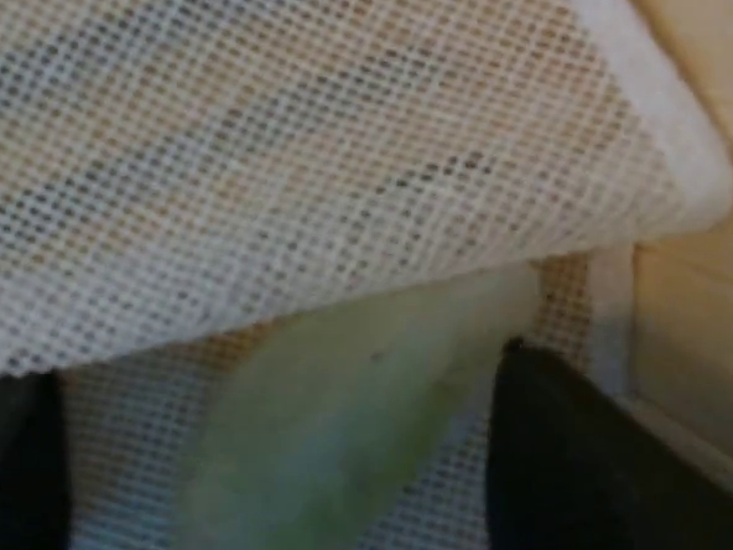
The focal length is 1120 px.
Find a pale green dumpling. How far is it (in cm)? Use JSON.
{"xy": [336, 411], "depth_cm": 11.5}
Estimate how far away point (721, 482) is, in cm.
10.9
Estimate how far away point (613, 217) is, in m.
0.12
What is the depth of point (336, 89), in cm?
11.8
